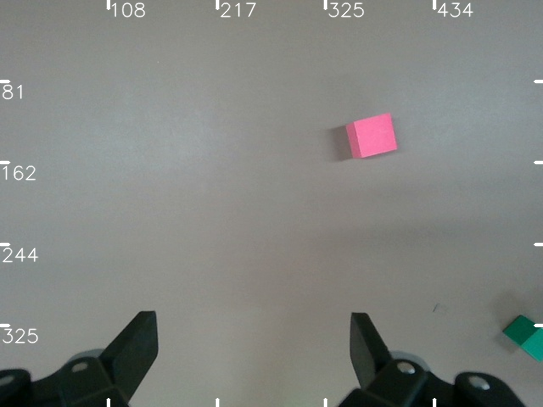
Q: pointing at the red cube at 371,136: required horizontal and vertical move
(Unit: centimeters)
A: right: 16.3; up: 14.2
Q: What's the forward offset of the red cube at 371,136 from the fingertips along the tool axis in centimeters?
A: 37.0
